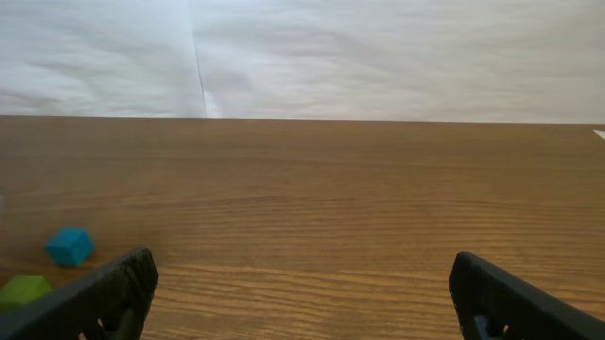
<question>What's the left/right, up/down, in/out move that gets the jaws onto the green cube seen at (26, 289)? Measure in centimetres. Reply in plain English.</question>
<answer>24 centimeters left, 14 centimeters down and 11 centimeters forward, relative to the hand.</answer>
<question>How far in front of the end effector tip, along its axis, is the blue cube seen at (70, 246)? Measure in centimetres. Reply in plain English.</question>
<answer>The blue cube seen at (70, 246) is 16 centimeters ahead.</answer>
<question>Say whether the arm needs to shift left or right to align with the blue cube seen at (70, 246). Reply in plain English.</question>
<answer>Left!</answer>
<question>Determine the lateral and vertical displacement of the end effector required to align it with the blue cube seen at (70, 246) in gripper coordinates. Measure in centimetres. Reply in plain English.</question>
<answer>Aligning the claw with the blue cube seen at (70, 246) in the gripper's own frame takes 24 centimeters left and 14 centimeters down.</answer>
